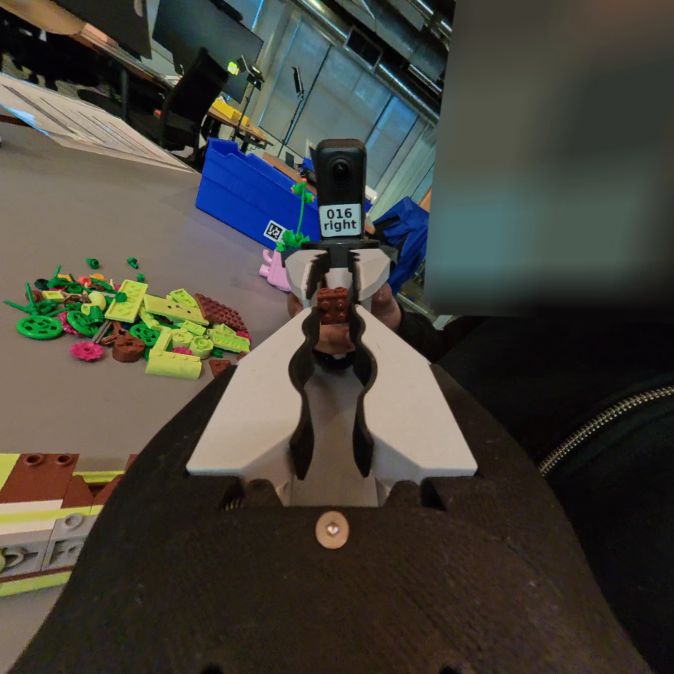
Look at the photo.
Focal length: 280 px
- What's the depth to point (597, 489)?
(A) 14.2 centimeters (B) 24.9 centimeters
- A
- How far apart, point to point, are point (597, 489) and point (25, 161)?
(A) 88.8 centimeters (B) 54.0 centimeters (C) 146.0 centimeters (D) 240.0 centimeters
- B
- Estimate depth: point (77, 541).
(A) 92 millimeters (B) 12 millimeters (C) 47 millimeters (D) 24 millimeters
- A
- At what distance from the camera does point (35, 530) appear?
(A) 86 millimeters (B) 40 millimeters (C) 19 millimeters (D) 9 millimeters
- A
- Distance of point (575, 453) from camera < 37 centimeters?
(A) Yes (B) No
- A
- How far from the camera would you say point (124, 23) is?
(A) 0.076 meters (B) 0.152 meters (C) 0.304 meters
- C
